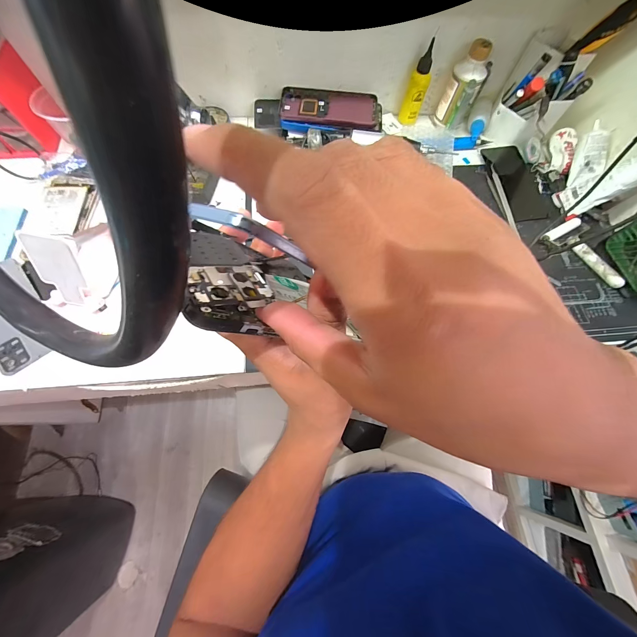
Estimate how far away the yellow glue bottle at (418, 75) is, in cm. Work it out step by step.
Opposite edges: (435, 36), (403, 126)
Physical size across the view ≈ 16.5 cm
Size in pixels = √((435 - 403)² + (126 - 36)²) = 96 px
Focal length ≈ 270 px
Distance = focal length · physical size / size in pixels = 270 · 16.5 / 96 = 46.4 cm
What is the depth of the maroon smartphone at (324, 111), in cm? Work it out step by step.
Opposite edges: (279, 104), (381, 113)
Physical size across the view ≈ 17.6 cm
Size in pixels = √((381 - 279)² + (113 - 104)²) = 102 px
Distance = focal length · physical size / size in pixels = 270 · 17.6 / 102 = 46.6 cm
